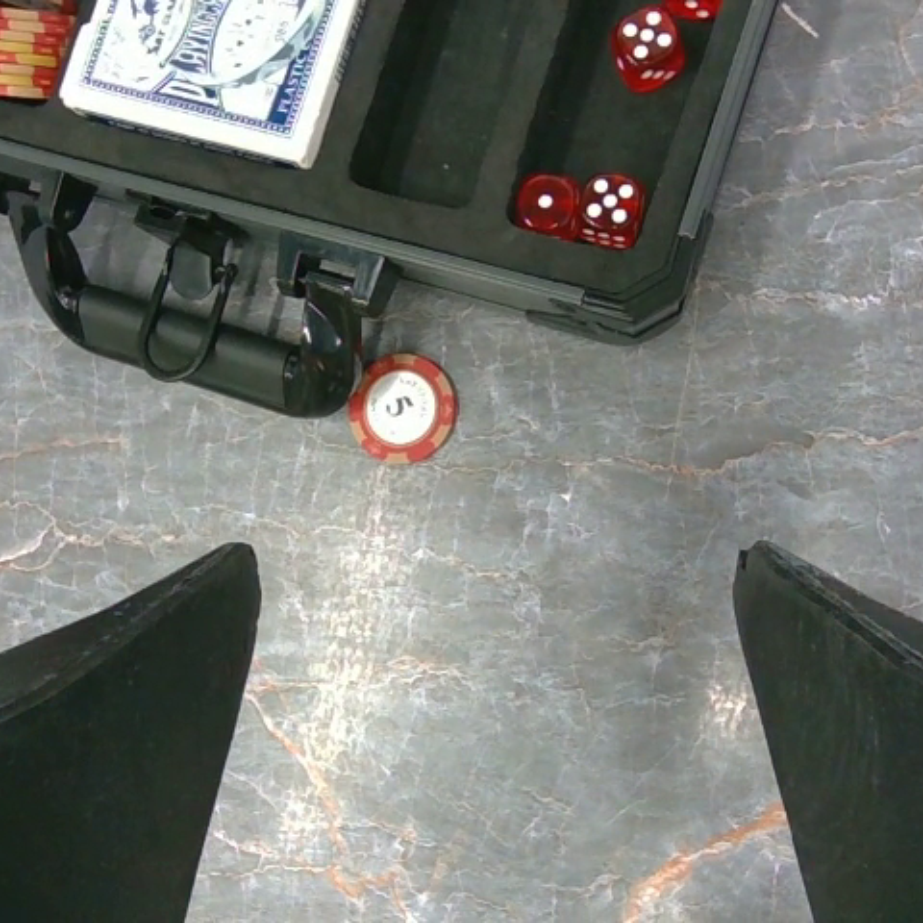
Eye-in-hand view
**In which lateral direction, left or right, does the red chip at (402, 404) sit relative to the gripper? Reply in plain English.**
The lateral correction needed for the red chip at (402, 404) is to the left.

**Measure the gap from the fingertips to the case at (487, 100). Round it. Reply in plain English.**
The gap from the gripper tips to the case is around 7 inches.

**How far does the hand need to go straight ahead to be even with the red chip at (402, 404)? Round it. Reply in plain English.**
Along the tool axis, the red chip at (402, 404) sits beyond the tool tip by 5 inches.

